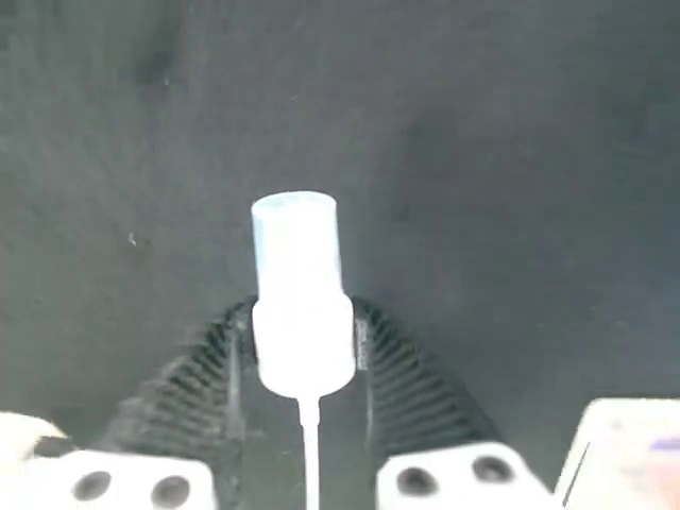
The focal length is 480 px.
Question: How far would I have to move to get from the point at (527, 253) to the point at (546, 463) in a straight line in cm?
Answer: 11.0 cm

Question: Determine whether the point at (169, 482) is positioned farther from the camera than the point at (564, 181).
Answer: No

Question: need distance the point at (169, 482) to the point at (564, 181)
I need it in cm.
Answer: 15.7 cm

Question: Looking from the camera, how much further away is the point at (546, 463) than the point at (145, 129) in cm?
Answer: 7.2 cm

